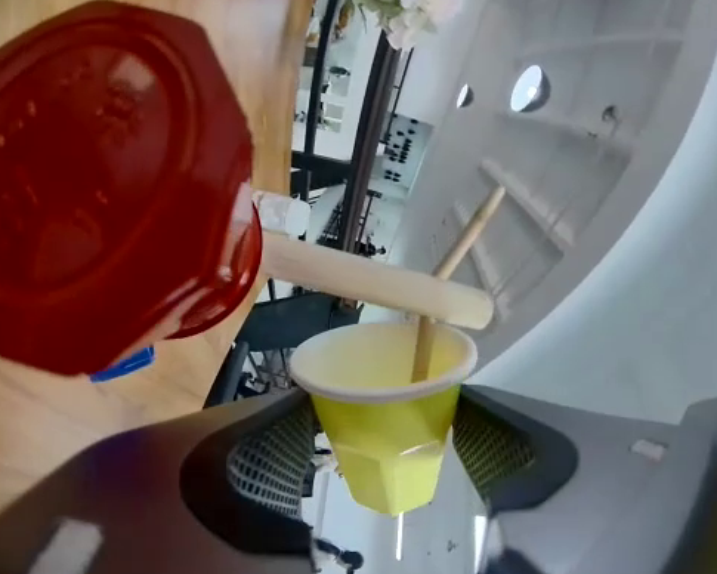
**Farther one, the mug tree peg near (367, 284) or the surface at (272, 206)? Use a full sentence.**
Depth comparison of the mug tree peg near (367, 284) and the surface at (272, 206): the farther is the surface at (272, 206).

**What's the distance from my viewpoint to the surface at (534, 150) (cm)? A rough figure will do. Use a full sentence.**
In camera coordinates, the surface at (534, 150) has a depth of 290cm.

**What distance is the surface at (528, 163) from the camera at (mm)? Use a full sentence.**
The camera is separated from the surface at (528, 163) by 3093mm.

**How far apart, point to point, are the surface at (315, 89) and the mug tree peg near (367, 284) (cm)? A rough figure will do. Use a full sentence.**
The vector from the surface at (315, 89) to the mug tree peg near (367, 284) has a length of 80cm.

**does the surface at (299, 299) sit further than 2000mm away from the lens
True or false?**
false

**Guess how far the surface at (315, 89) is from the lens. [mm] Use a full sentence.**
The depth of the surface at (315, 89) is 570mm.

